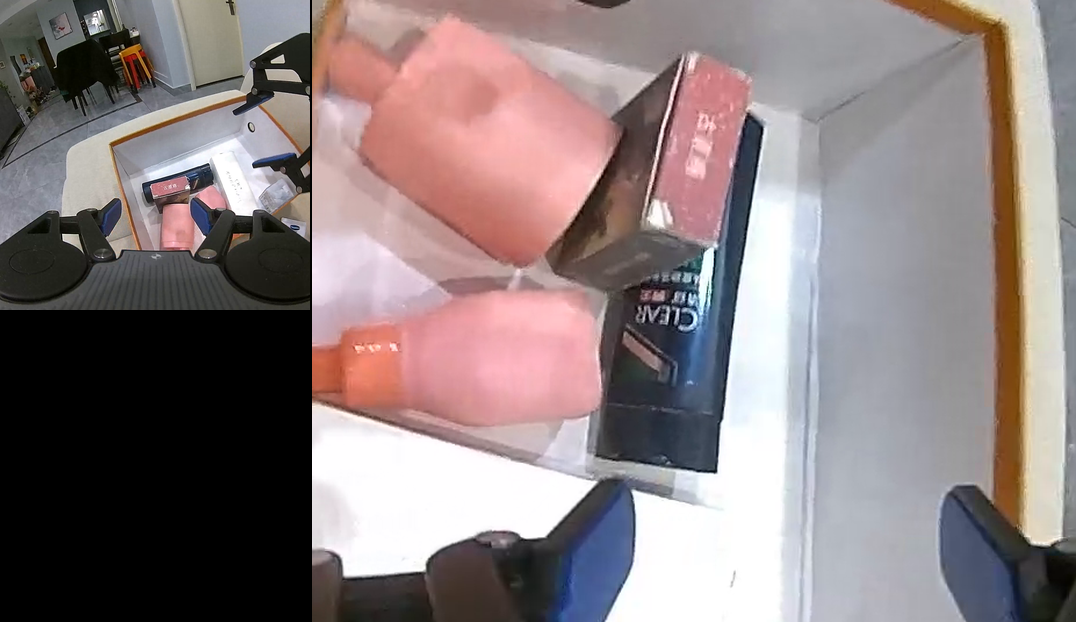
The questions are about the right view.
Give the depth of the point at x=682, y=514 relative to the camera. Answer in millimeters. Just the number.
301
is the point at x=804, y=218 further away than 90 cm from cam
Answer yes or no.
no
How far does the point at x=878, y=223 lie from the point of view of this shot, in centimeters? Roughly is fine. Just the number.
33
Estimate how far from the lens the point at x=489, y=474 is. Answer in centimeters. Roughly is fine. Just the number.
25
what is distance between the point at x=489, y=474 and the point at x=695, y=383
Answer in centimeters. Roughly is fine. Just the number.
8
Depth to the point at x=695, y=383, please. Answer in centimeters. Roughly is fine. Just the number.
29
